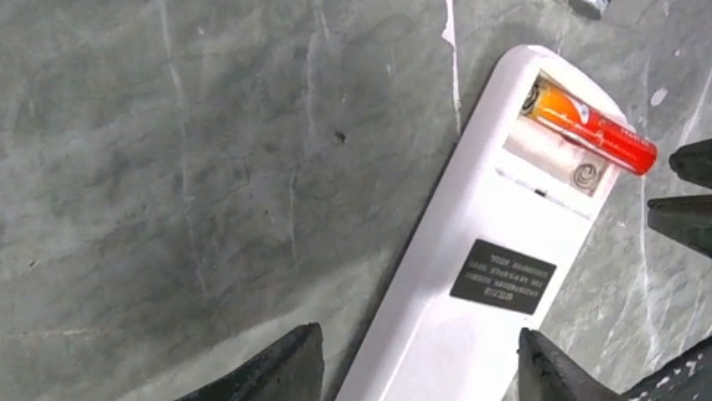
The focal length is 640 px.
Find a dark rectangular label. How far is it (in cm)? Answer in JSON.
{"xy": [504, 276], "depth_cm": 17.9}
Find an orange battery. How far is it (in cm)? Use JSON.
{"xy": [552, 107], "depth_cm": 16.7}
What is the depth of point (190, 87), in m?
0.127
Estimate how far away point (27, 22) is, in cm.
10.8
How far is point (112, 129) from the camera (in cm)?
12.2
